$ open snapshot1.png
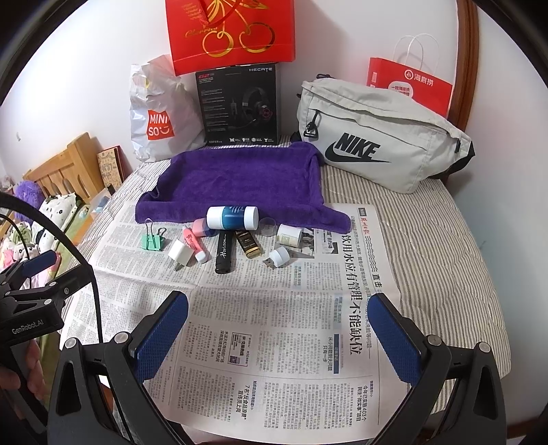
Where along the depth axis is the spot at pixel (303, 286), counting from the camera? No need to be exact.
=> 27 cm.
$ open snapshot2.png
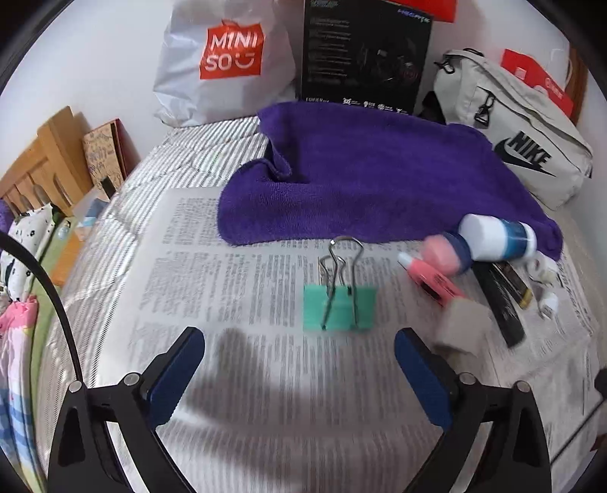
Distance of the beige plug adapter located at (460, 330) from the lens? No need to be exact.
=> 10 cm.
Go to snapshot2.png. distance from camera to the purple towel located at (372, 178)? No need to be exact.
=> 21 cm.
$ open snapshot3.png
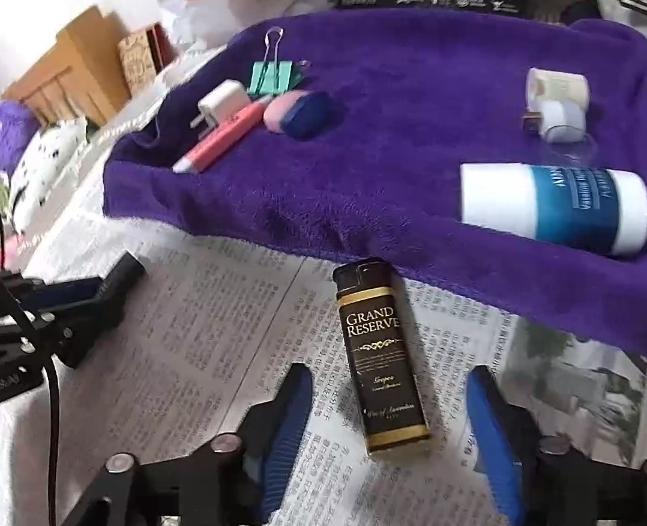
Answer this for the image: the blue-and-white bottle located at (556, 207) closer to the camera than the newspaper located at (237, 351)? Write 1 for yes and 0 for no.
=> 1
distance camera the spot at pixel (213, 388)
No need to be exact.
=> 15 cm.
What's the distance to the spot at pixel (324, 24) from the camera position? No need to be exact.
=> 27 cm.
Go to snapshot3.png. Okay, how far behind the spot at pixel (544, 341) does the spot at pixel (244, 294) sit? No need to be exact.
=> 5 cm.
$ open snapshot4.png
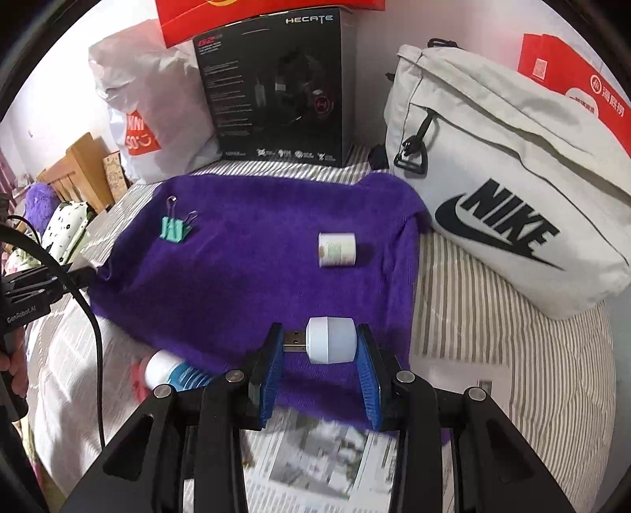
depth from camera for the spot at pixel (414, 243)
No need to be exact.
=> 20 cm.
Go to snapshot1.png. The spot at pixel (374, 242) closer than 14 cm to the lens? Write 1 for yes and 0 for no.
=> 0
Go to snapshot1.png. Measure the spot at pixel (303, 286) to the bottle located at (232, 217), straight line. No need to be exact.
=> 14 cm.
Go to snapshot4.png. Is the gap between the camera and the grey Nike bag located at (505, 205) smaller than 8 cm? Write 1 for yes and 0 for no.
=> 0
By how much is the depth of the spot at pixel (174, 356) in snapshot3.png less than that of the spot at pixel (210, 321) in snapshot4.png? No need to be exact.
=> 3 cm.
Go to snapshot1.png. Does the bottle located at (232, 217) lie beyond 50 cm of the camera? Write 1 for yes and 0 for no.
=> 0
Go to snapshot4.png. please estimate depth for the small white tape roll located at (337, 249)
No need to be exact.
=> 21 cm.
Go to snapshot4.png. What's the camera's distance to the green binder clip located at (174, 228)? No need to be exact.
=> 25 cm.
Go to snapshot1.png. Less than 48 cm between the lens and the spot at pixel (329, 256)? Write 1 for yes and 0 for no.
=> 1
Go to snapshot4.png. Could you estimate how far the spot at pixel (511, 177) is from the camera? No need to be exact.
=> 15 cm.
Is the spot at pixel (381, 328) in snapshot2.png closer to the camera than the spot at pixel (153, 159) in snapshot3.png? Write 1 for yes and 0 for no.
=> 1
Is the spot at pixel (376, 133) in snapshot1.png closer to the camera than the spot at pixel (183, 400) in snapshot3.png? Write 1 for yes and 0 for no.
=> 0
